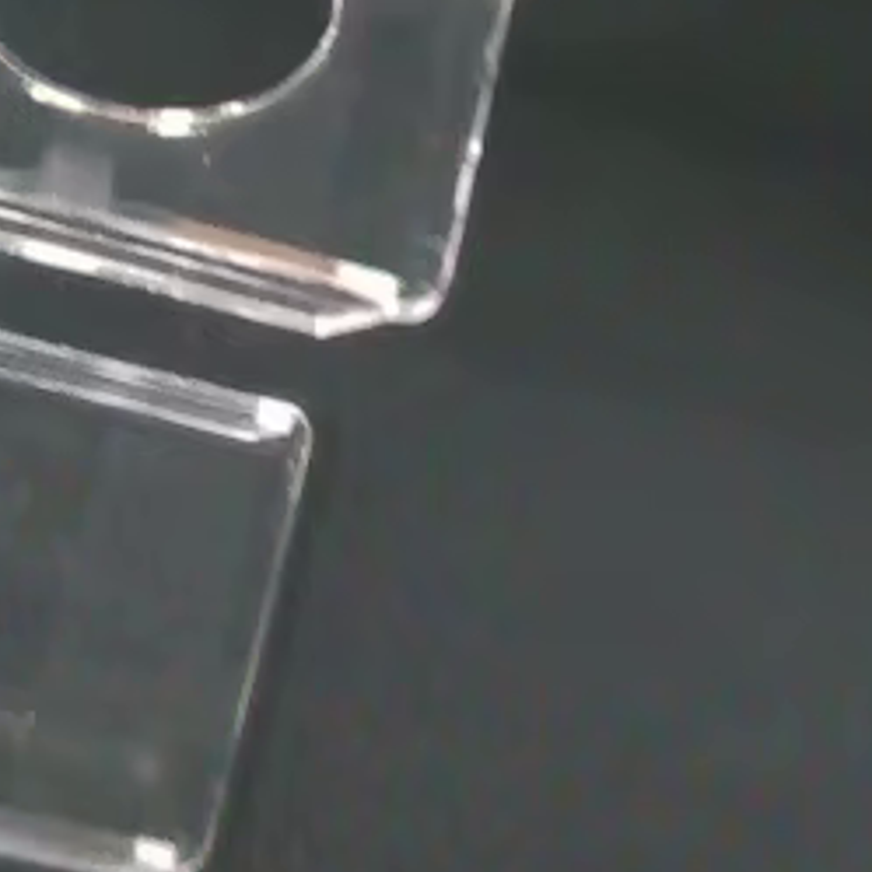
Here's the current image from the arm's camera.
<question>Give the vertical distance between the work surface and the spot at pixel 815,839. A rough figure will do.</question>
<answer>0 in</answer>
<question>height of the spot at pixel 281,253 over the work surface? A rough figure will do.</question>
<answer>7 in</answer>
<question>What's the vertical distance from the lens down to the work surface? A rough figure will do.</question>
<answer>15 in</answer>
